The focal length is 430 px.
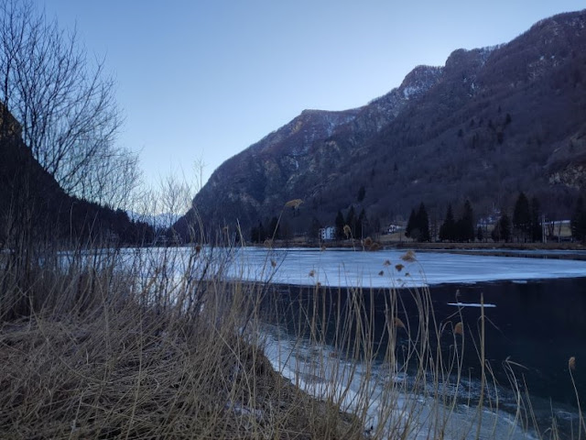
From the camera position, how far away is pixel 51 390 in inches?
89.7

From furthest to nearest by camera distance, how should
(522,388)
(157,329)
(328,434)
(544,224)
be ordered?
(544,224)
(522,388)
(157,329)
(328,434)

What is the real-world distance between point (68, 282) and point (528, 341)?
802 centimetres

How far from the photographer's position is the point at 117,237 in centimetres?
719

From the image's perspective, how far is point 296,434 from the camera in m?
2.62

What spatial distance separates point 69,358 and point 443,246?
59439mm

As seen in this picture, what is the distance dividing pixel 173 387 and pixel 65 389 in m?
0.63

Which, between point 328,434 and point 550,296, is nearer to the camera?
point 328,434

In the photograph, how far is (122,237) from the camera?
7.57 m

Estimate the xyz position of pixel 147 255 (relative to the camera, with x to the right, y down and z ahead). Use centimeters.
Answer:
(-204, 50, 601)

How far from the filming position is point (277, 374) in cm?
345

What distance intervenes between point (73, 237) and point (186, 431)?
6664mm

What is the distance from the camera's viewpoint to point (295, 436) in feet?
8.42

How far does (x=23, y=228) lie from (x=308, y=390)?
4689 millimetres

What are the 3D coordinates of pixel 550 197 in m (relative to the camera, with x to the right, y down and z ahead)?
(48.29, -4.20, 79.94)

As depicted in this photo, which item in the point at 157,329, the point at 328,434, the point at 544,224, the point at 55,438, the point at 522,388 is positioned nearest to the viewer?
the point at 55,438

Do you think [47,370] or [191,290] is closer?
[47,370]

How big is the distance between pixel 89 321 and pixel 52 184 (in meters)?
3.82

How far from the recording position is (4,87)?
598 cm

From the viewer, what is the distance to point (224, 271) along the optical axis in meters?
4.50

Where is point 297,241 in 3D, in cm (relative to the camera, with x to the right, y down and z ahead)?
(75, 393, 7800)

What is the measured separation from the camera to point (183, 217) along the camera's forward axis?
6199mm

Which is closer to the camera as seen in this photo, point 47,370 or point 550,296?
point 47,370
